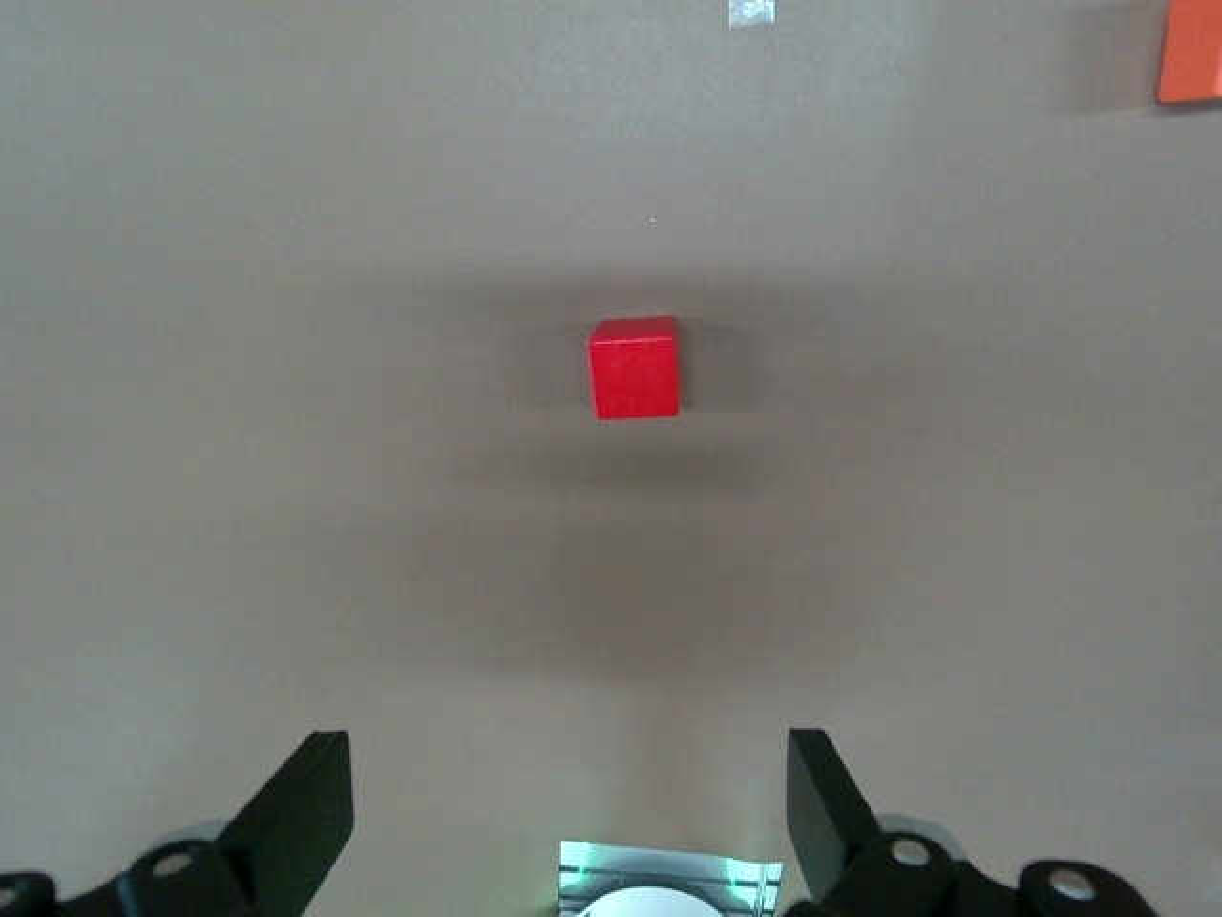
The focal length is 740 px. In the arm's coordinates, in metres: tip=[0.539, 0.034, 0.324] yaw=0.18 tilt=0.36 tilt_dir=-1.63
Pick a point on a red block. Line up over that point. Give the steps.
Red block: at (632, 369)
Going straight down, the gripper lands at: (639, 365)
Gap right in the picture ≈ -0.003 m
Gap up in the picture ≈ -0.002 m
Picture right, in the arm's axes = (cos(yaw), sin(yaw)) = (cos(0.18), sin(0.18)) = (0.984, 0.179)
Picture up, in the arm's axes = (-sin(yaw), cos(yaw)) = (-0.179, 0.984)
Move = gap right × picture right + gap up × picture up = -0.003 × (0.984, 0.179) + (-0.002) × (-0.179, 0.984) = (-0.003, -0.003) m
Target = tip + move = (0.539, 0.034) + (-0.003, -0.003) = (0.536, 0.031) m
Distance to move = √((-0.003)² + (-0.003)²) = 0.004 m
Lined up to begin with (within 0.02 m)? 0.004 < 0.02, so yes
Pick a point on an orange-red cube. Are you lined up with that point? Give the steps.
Orange-red cube: at (1192, 50)
Going straight down, the gripper lands at: (639, 365)
Gap right in the picture ≈ 0.275 m
Gap up in the picture ≈ 0.152 m
Picture right, in the arm's axes = (cos(yaw), sin(yaw)) = (cos(0.18), sin(0.18)) = (0.984, 0.179)
Picture up, in the arm's axes = (-sin(yaw), cos(yaw)) = (-0.179, 0.984)
Move = gap right × picture right + gap up × picture up = 0.275 × (0.984, 0.179) + 0.152 × (-0.179, 0.984) = (0.243, 0.199) m
Target = tip + move = (0.539, 0.034) + (0.243, 0.199) = (0.782, 0.233) m
Distance to move = √(0.243² + 0.199²) = 0.314 m
Lined up (within 0.02 m)? 0.314 ≥ 0.02, so no
